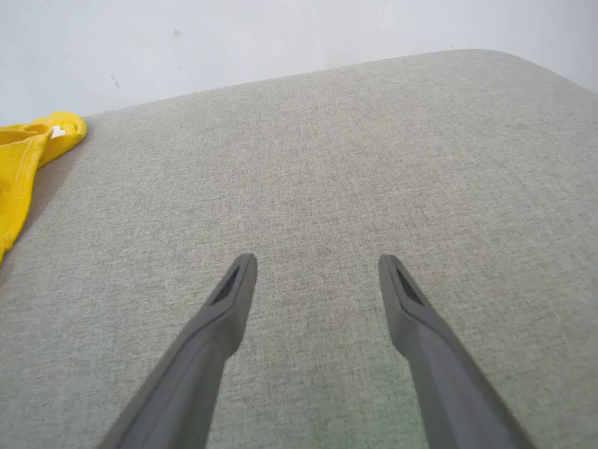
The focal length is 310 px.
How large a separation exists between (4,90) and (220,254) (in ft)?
1.94

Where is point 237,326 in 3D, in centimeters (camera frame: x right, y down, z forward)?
(-1.6, 2.7, 8.2)

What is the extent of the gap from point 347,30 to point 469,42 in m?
0.21

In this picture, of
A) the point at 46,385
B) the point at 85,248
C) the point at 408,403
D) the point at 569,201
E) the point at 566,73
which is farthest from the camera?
the point at 566,73

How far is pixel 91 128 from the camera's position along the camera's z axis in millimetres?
311

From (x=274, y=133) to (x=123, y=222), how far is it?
0.394 feet

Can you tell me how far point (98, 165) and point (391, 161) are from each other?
0.22 meters

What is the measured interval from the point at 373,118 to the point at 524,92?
5.57 inches

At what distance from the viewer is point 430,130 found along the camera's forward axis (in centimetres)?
21.4

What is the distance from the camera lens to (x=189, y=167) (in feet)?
0.72

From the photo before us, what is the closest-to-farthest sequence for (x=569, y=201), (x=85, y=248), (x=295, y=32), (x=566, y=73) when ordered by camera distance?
(x=569, y=201) < (x=85, y=248) < (x=295, y=32) < (x=566, y=73)

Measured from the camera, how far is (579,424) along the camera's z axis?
9.3 cm

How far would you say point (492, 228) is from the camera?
0.15 m

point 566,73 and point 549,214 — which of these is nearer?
point 549,214

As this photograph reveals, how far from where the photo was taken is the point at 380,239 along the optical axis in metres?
0.15

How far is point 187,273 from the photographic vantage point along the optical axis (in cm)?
15.5

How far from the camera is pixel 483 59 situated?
12.78 inches

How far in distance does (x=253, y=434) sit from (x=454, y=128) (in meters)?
0.22

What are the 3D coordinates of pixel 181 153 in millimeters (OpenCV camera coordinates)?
(-88, -53, 236)

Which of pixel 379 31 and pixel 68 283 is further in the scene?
pixel 379 31

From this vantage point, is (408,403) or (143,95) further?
(143,95)

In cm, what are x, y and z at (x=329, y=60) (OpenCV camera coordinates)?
(5.0, -26.7, 49.7)

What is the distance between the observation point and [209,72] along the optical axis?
19.64 inches
